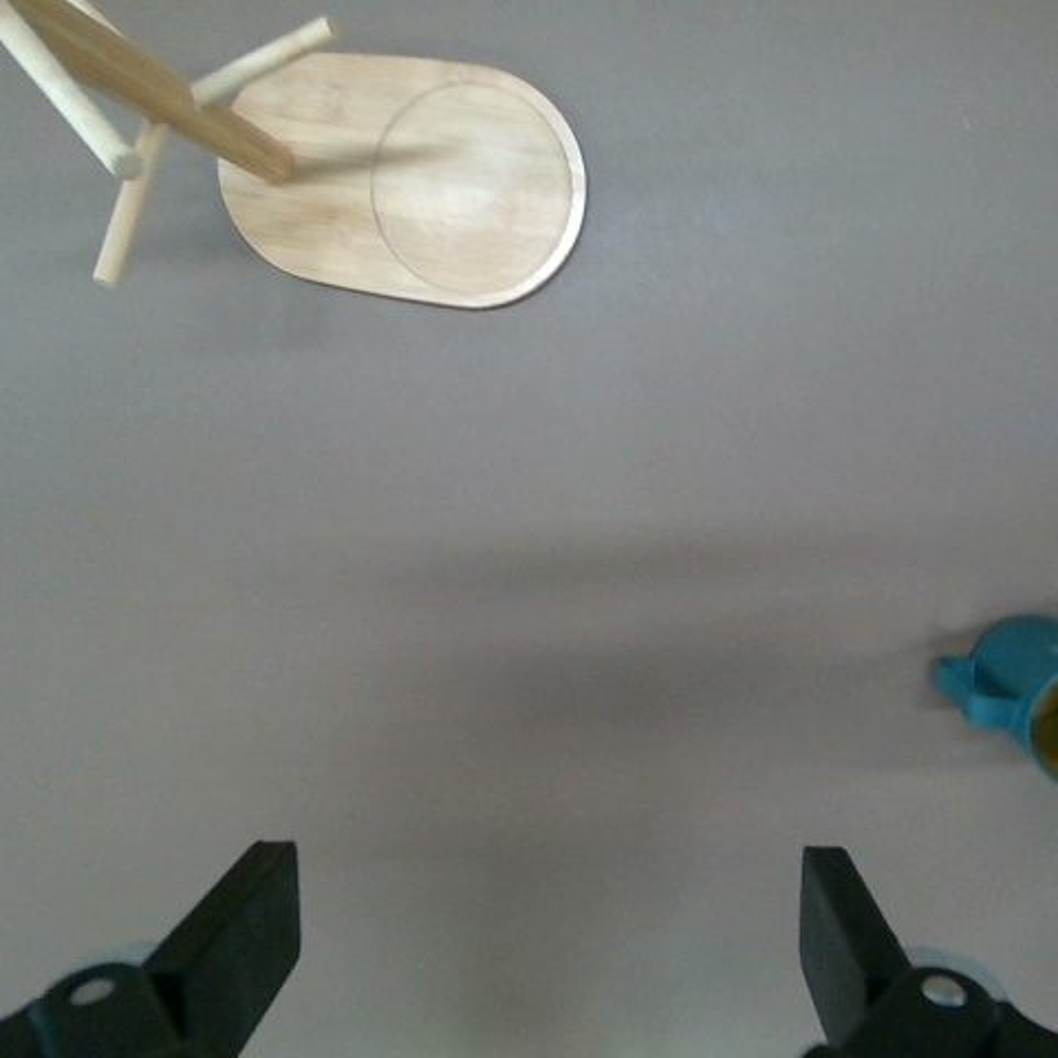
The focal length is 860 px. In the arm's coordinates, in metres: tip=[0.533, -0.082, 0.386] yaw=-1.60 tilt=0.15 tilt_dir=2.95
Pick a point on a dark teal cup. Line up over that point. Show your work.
Dark teal cup: at (1037, 682)
Where the gripper would land: (604, 490)
Offset right in the image ≈ 0.242 m
Offset up in the image ≈ -0.098 m
Image right, in the arm's axes = (cos(yaw), sin(yaw)) = (cos(-1.60), sin(-1.60)) = (-0.029, -1.000)
Image up, in the arm's axes = (-sin(yaw), cos(yaw)) = (1.000, -0.029)
Move = offset right × image right + offset up × image up = 0.242 × (-0.029, -1.000) + (-0.098) × (1.000, -0.029) = (-0.105, -0.239) m
Goal = tip + move = (0.533, -0.082) + (-0.105, -0.239) = (0.428, -0.321) m
Distance to move = √((-0.105)² + (-0.239)²) = 0.261 m
Lined up already (within 0.02 m)? 0.261 ≥ 0.02, so no
